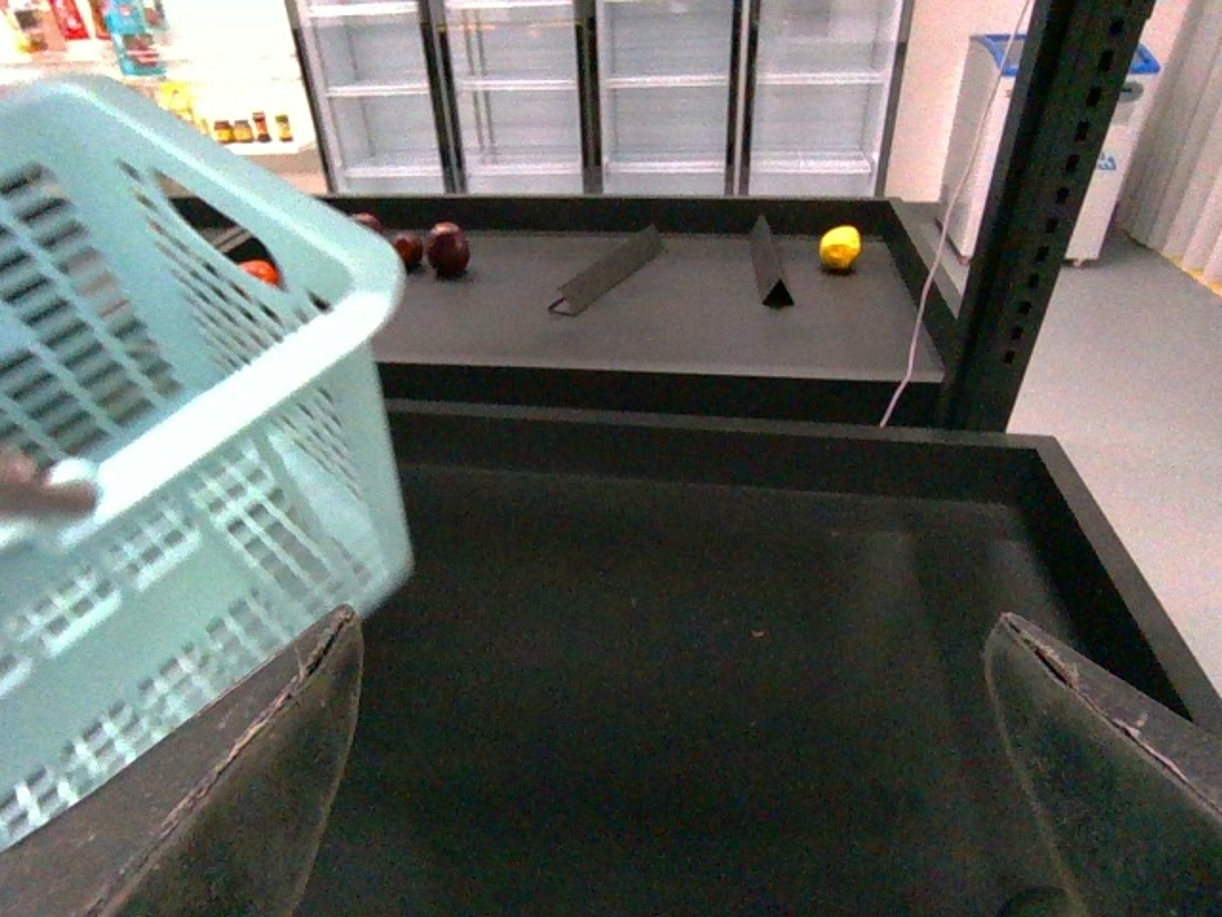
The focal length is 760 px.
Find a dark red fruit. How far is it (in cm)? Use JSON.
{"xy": [447, 249], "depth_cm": 132.1}
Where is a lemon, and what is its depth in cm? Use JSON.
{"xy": [842, 243], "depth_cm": 128.9}
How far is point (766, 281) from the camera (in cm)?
122.3
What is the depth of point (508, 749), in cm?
54.9
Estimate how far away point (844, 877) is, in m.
0.46
